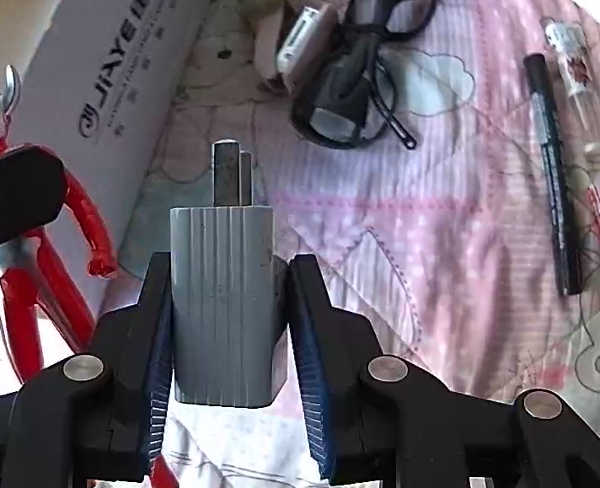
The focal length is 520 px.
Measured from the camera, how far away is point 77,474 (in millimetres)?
65

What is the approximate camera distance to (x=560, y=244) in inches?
9.86

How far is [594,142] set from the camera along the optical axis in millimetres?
258

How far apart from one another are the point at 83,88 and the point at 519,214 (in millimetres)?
235

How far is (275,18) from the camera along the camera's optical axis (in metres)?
0.291

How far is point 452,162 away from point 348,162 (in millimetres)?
59

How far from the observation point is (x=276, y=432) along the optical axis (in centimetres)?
26.9

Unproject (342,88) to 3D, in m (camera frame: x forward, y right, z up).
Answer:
(0.273, 0.024, 0.084)

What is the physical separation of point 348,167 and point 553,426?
0.228 metres

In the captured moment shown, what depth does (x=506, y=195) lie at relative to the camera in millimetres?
267

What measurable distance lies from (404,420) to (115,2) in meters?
0.238

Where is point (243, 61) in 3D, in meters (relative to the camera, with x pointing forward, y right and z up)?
(0.311, -0.034, 0.114)

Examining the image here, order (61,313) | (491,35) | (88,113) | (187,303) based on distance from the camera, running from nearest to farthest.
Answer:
(187,303)
(61,313)
(88,113)
(491,35)

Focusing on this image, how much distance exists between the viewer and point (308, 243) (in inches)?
11.19

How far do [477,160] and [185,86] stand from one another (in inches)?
7.36

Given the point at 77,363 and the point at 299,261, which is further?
the point at 299,261

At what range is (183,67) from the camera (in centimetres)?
31.5

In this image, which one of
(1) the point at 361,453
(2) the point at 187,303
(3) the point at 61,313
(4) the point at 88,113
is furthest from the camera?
(4) the point at 88,113

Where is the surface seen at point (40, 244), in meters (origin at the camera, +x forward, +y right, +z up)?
(0.119, -0.064, -0.002)

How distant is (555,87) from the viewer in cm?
26.8

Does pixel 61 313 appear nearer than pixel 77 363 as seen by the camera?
No

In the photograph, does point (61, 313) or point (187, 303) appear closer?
point (187, 303)

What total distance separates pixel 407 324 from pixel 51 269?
0.189 metres
